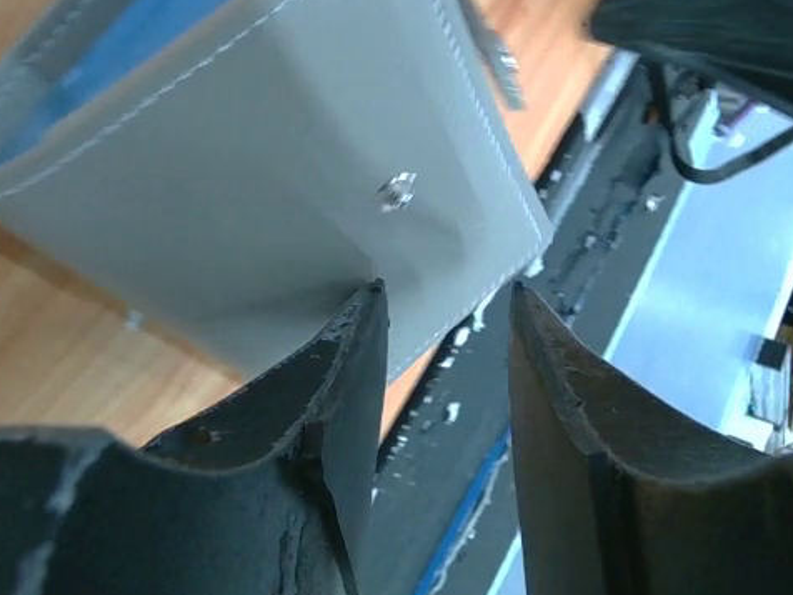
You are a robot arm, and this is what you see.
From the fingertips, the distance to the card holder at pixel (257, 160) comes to 5.4 cm.
